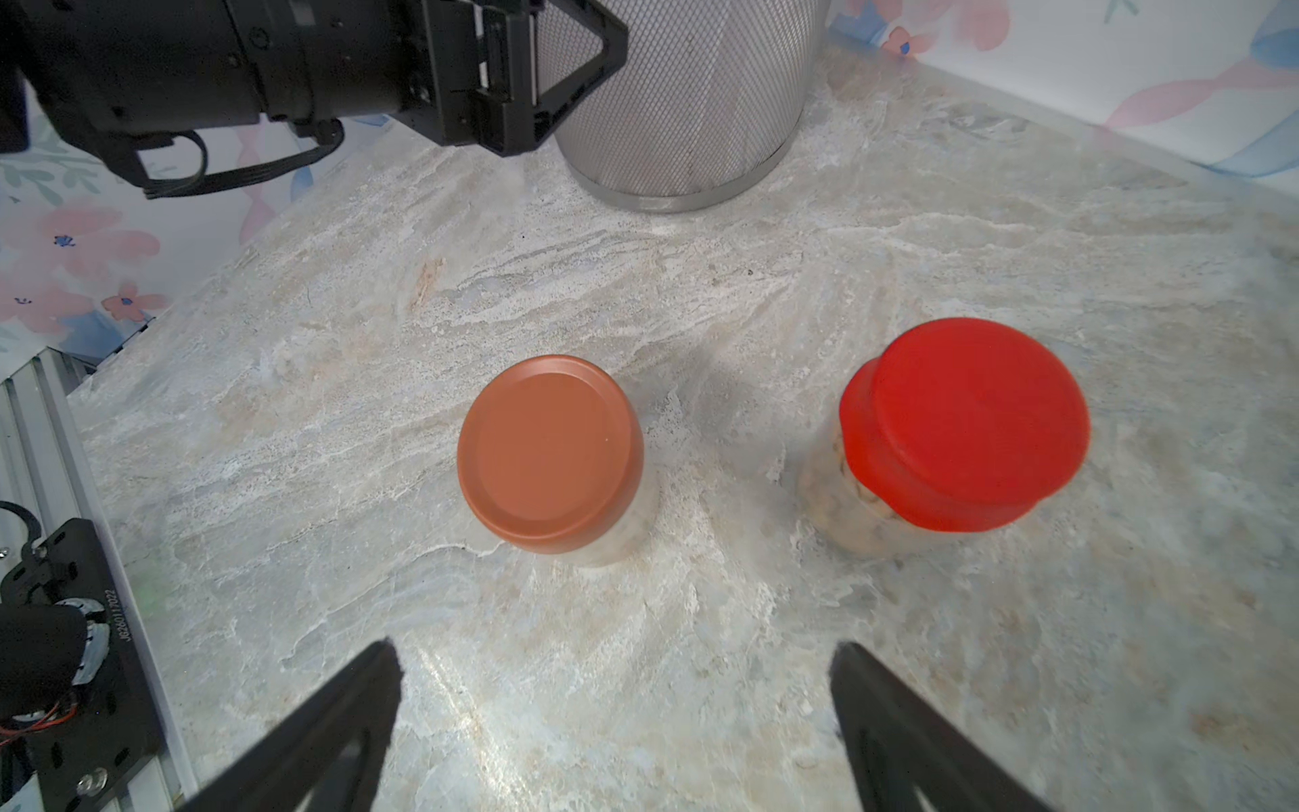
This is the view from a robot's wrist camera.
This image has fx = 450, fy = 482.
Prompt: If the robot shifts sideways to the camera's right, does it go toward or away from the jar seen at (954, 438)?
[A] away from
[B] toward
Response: B

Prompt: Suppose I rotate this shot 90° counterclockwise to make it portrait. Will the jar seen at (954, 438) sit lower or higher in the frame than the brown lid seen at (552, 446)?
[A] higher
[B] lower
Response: A

